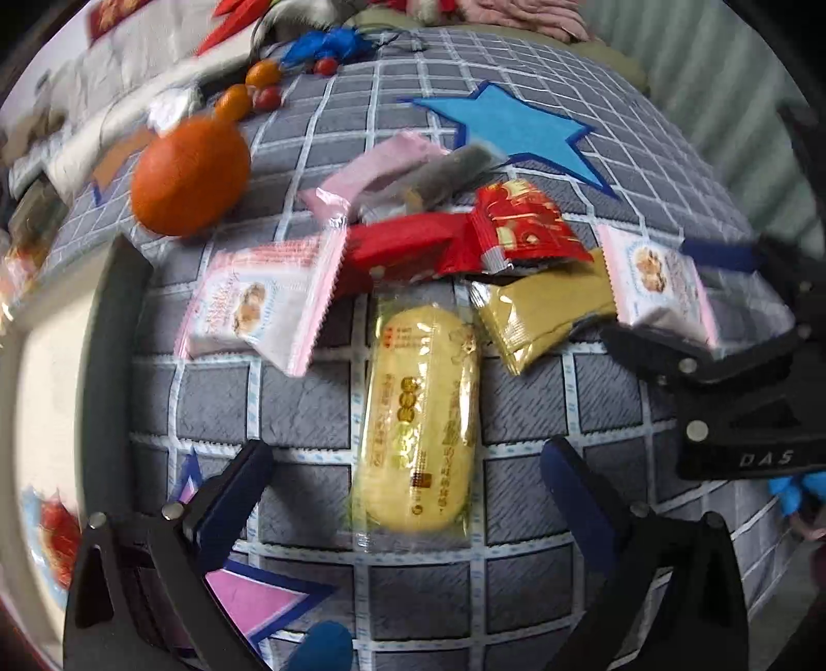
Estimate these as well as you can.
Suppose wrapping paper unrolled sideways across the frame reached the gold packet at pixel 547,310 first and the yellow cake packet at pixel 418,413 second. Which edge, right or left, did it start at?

right

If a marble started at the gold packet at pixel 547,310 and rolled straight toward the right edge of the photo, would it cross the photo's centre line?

no

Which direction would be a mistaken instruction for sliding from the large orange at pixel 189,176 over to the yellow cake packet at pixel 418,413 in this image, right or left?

left

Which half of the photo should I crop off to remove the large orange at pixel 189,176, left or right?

left

